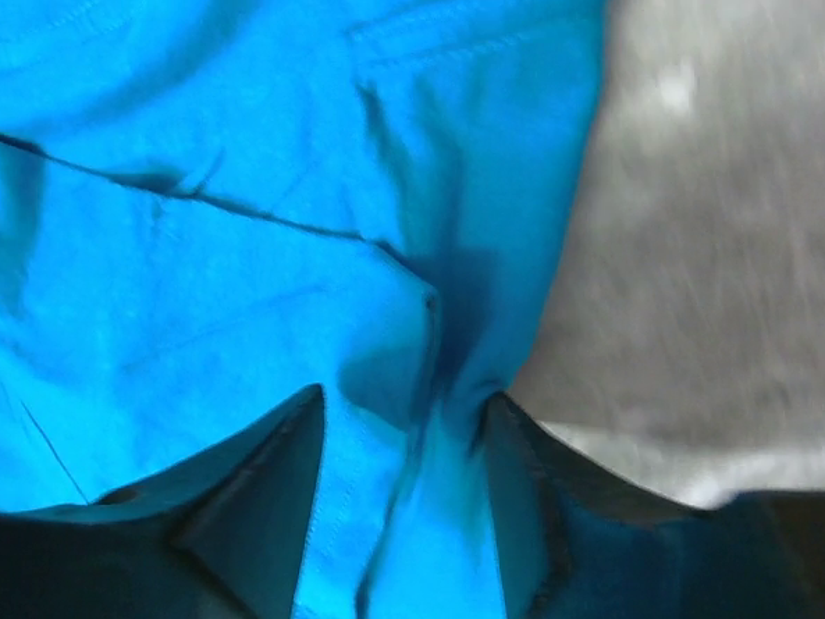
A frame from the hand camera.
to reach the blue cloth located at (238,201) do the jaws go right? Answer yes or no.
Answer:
No
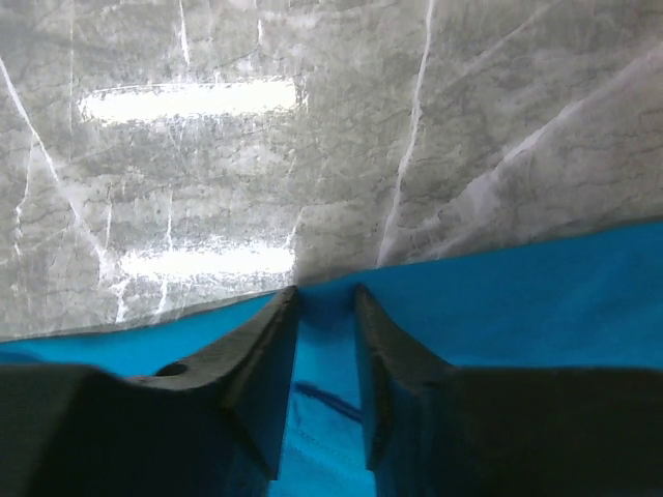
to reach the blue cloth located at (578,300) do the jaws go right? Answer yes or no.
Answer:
Yes
